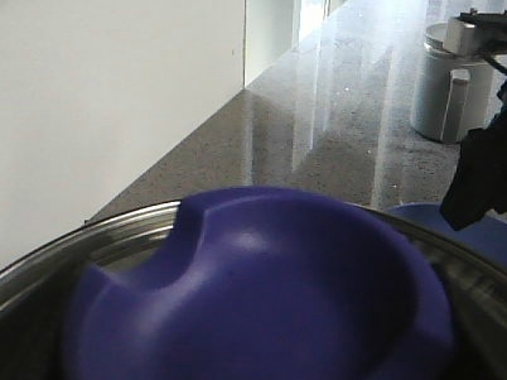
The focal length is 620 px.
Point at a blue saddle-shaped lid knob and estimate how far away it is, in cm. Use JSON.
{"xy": [284, 326], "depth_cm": 9.7}
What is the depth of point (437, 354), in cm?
9.2
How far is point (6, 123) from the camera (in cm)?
46.1
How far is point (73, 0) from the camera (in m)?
0.502
